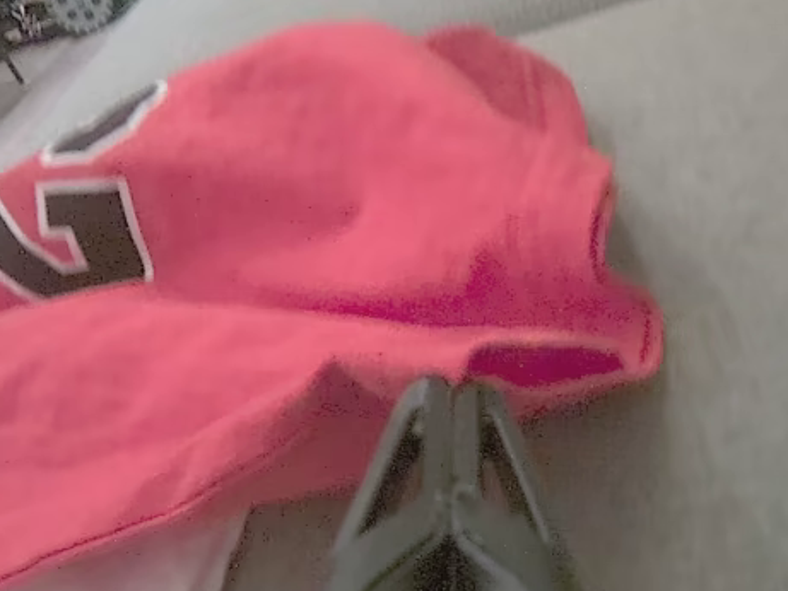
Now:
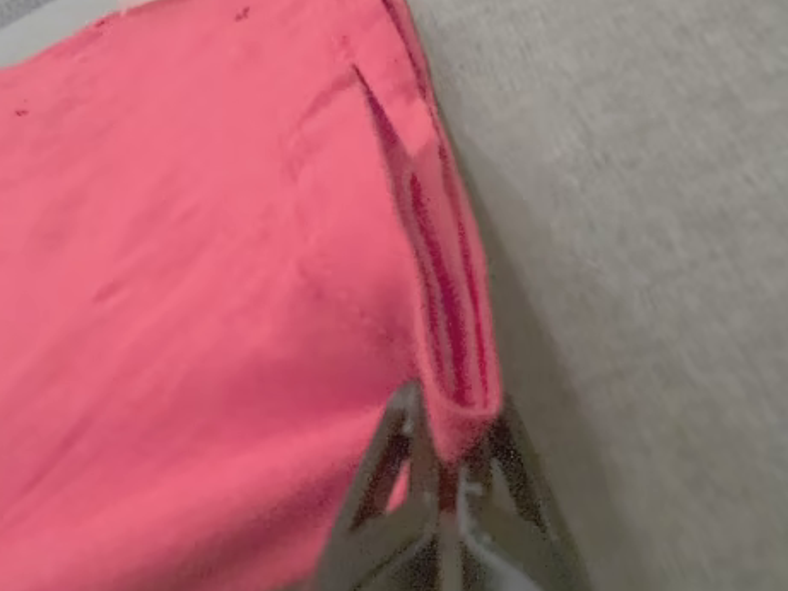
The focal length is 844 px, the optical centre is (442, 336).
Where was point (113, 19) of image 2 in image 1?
hidden
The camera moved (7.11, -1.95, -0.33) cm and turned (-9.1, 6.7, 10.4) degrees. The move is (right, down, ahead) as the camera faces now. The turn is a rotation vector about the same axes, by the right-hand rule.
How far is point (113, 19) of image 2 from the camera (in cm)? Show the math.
Same point in image 1: hidden, so can't triangulate
Estimated depth ≈ 29.1 cm
